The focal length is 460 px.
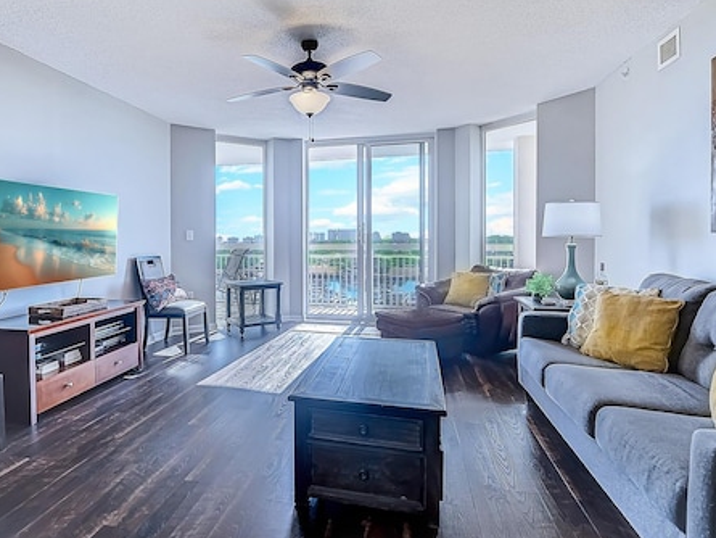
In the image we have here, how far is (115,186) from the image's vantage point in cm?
406

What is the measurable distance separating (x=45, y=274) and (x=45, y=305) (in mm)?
216

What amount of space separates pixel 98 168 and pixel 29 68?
98 centimetres

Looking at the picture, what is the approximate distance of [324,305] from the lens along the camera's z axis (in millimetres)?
6426

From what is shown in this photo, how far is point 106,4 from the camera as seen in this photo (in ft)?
7.62

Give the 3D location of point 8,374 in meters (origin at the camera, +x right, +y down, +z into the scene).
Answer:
(-2.15, 0.65, 2.60)

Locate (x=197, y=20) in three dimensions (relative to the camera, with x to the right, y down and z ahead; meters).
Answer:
(-0.97, -1.49, 2.56)

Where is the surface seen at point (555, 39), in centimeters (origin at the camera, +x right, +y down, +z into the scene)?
(130, -154, 317)

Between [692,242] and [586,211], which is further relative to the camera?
[586,211]

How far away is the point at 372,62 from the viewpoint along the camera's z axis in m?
2.69

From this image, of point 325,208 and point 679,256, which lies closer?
point 679,256

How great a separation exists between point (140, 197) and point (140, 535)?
3.59 m

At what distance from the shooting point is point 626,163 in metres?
3.85

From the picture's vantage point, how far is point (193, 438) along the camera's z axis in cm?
255

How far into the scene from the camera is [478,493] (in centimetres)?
215

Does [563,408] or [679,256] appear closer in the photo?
[563,408]

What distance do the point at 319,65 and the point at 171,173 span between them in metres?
2.96

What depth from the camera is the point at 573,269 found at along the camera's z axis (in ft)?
12.8

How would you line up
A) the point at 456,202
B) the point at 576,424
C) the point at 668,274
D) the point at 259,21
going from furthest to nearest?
the point at 456,202 > the point at 668,274 > the point at 259,21 > the point at 576,424

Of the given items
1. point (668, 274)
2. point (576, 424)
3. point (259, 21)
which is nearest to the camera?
point (576, 424)

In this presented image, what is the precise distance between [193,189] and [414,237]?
2.90 meters

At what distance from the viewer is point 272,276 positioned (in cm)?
611

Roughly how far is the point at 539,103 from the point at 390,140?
6.16 feet
